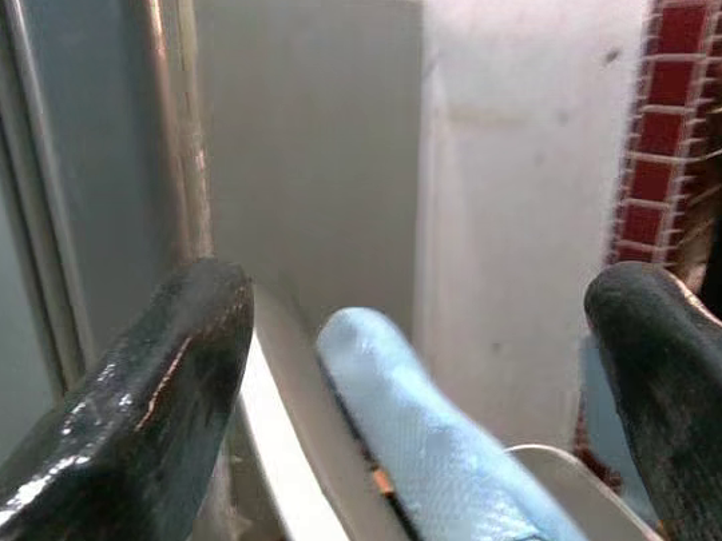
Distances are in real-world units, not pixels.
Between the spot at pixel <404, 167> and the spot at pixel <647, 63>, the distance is 36.6 cm.
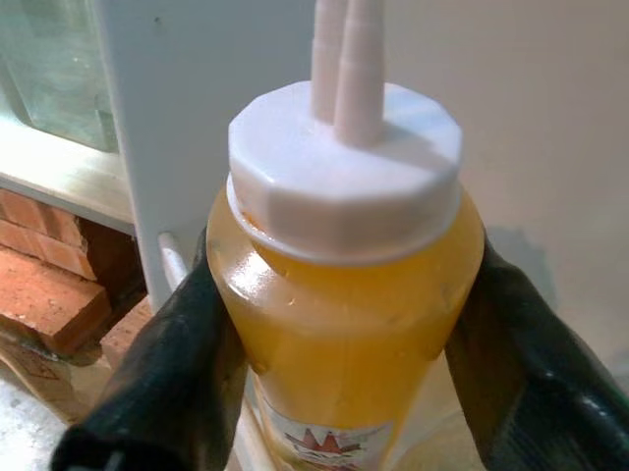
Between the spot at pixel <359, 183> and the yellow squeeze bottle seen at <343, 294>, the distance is 1.7 cm.
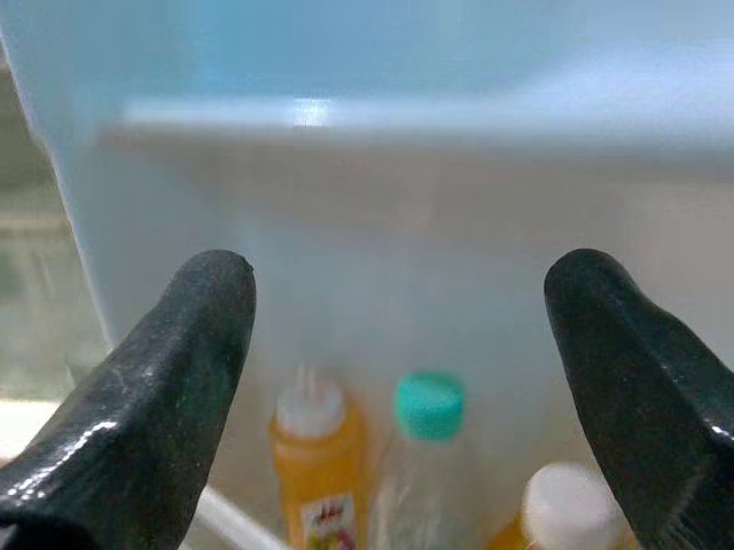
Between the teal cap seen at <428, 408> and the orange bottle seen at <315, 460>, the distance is 9.3 cm.
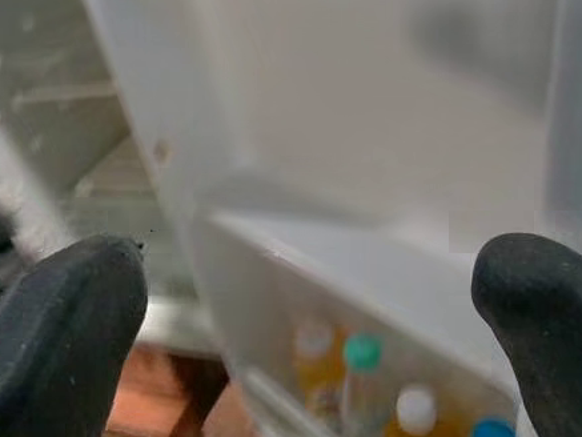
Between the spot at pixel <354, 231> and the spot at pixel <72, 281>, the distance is 32.9 cm.
